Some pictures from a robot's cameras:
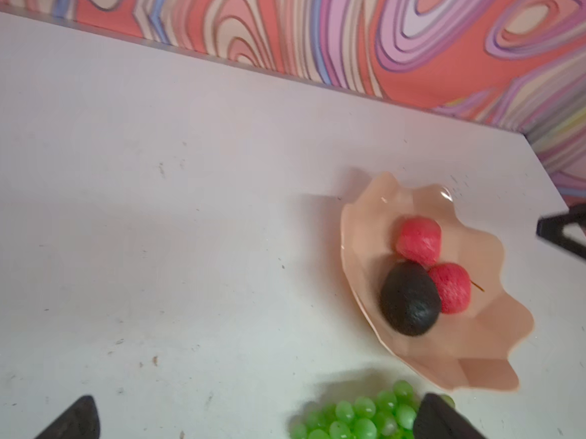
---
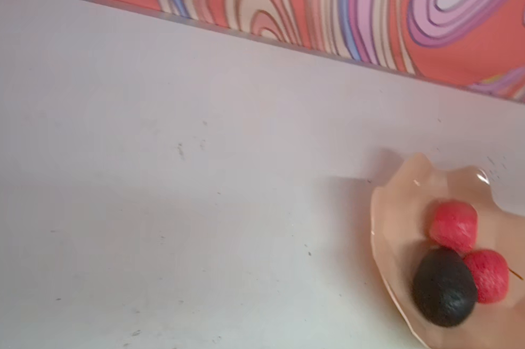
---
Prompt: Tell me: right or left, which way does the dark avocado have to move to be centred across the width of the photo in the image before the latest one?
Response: left

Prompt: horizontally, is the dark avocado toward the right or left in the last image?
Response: right

